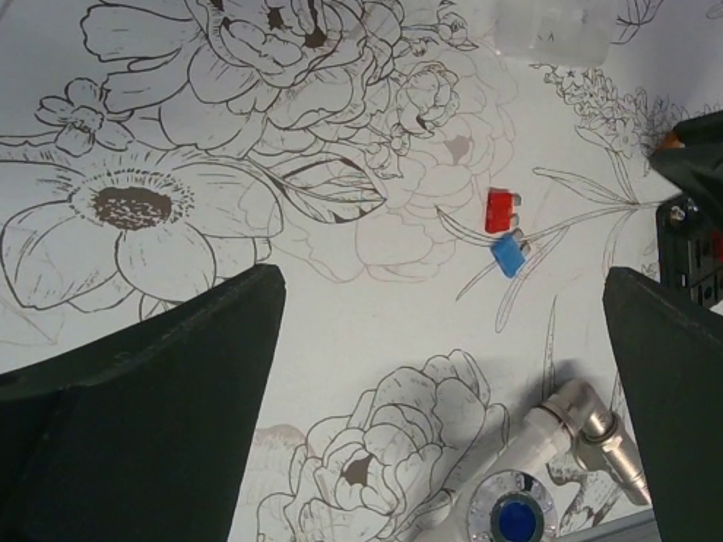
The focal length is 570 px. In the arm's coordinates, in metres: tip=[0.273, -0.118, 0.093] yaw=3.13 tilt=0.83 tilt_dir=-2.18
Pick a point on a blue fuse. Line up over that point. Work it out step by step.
Blue fuse: at (511, 250)
Going straight down, the gripper lands at: (312, 210)
Gap right in the image ≈ 0.097 m
Gap up in the image ≈ -0.032 m
Image right, in the arm's axes = (cos(yaw), sin(yaw)) = (cos(3.13), sin(3.13)) = (-1.000, 0.012)
Image up, in the arm's axes = (-sin(yaw), cos(yaw)) = (-0.012, -1.000)
Move = gap right × image right + gap up × image up = 0.097 × (-1.000, 0.012) + (-0.032) × (-0.012, -1.000) = (-0.097, 0.033) m
Goal = tip + move = (0.273, -0.118) + (-0.097, 0.033) = (0.176, -0.085) m
Distance to move = √((-0.097)² + 0.033²) = 0.102 m
Lined up before moving (within 0.02 m)? 0.102 ≥ 0.02, so no
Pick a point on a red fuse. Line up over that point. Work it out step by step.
Red fuse: at (501, 219)
Going straight down, the gripper lands at: (312, 210)
Gap right in the image ≈ 0.091 m
Gap up in the image ≈ -0.015 m
Image right, in the arm's axes = (cos(yaw), sin(yaw)) = (cos(3.13), sin(3.13)) = (-1.000, 0.012)
Image up, in the arm's axes = (-sin(yaw), cos(yaw)) = (-0.012, -1.000)
Move = gap right × image right + gap up × image up = 0.091 × (-1.000, 0.012) + (-0.015) × (-0.012, -1.000) = (-0.091, 0.016) m
Goal = tip + move = (0.273, -0.118) + (-0.091, 0.016) = (0.182, -0.102) m
Distance to move = √((-0.091)² + 0.016²) = 0.092 m
Lined up before moving (within 0.02 m)? 0.092 ≥ 0.02, so no
